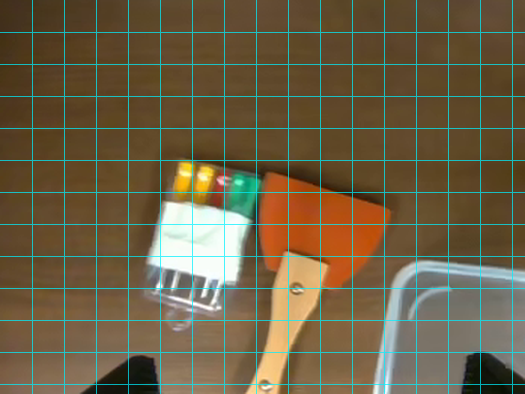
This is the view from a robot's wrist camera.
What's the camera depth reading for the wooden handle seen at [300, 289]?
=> around 0.367 metres
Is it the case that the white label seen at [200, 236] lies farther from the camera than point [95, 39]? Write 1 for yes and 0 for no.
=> 0
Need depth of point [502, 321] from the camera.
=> around 0.344 metres
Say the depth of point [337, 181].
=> around 0.381 metres
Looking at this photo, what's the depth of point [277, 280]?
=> around 0.368 metres
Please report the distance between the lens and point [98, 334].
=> around 0.409 metres
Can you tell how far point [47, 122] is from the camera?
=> around 0.441 metres
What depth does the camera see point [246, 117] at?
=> around 0.403 metres
